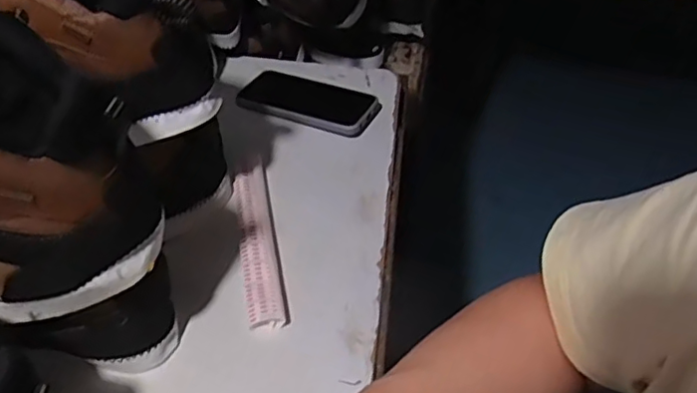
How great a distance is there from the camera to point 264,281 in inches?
20.27

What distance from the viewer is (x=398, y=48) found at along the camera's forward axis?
0.991 m

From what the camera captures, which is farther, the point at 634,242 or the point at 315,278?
the point at 315,278

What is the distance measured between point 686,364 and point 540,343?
0.100 metres

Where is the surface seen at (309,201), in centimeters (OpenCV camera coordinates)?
(-3.9, 0.5, 61.7)

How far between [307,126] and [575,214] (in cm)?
38.2

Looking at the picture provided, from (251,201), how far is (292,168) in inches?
3.13

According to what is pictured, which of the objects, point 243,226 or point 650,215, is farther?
point 243,226

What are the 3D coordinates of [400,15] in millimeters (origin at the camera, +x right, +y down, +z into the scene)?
(82, -284, 968)

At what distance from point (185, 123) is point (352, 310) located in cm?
20.6

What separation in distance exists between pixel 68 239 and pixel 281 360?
0.624 feet

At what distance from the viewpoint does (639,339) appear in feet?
0.994

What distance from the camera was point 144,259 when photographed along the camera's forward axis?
407 millimetres

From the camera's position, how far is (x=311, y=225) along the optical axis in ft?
1.951

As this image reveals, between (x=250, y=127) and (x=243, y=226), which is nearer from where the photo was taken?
(x=243, y=226)

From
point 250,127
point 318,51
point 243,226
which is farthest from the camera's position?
point 318,51

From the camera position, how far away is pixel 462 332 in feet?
1.198

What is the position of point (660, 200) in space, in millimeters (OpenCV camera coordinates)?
(166, 2, 328)

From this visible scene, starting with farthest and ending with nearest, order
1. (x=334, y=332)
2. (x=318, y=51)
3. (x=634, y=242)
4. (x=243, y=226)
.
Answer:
1. (x=318, y=51)
2. (x=243, y=226)
3. (x=334, y=332)
4. (x=634, y=242)

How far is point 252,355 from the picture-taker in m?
0.473

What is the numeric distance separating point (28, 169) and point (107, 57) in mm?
151

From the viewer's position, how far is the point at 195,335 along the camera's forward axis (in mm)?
480

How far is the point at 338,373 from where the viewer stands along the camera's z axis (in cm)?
46.8
